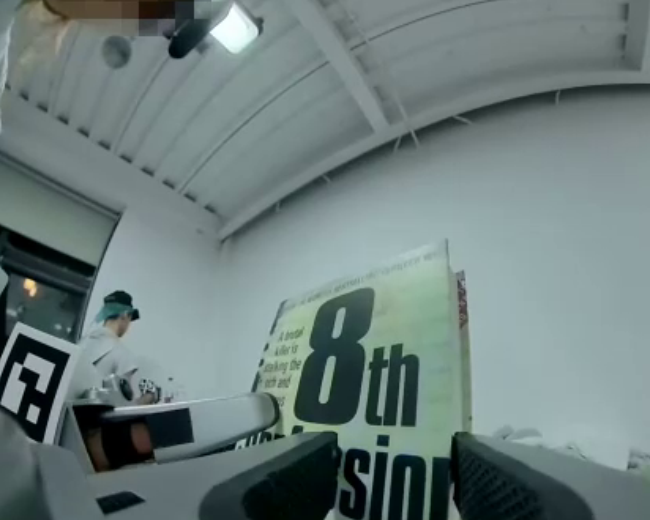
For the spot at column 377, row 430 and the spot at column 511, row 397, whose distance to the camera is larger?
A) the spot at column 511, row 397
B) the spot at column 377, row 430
A
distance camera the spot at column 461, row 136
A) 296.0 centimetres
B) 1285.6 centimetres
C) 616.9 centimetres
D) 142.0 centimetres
D
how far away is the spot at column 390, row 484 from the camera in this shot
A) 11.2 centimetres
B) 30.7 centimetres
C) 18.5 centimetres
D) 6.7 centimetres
D
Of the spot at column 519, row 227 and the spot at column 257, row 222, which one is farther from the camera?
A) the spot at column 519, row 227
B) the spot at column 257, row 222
B
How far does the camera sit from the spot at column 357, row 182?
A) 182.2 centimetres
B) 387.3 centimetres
A
